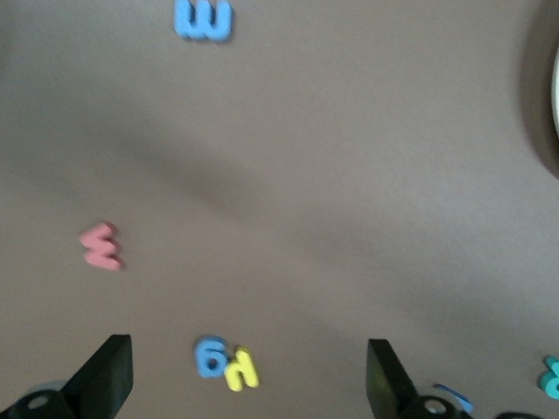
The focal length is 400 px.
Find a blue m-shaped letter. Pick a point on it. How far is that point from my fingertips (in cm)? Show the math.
Where the fingertips would meet: at (250, 358), depth ~ 16.4 cm
Blue m-shaped letter: at (202, 22), depth ~ 26.4 cm
Ahead = object depth - fingertip depth = 26.4 - 16.4 = 10.0 cm
Right of the fingertips ~ -3.8 cm
Down from the fingertips ~ -18.5 cm
Distance = sqrt(ahead**2 + right**2 + down**2) = sqrt(10.0**2 + (-3.8)**2 + (-18.5)**2) = 21.4 cm
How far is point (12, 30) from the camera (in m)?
0.274
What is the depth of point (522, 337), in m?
0.322
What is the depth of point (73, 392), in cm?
11.6
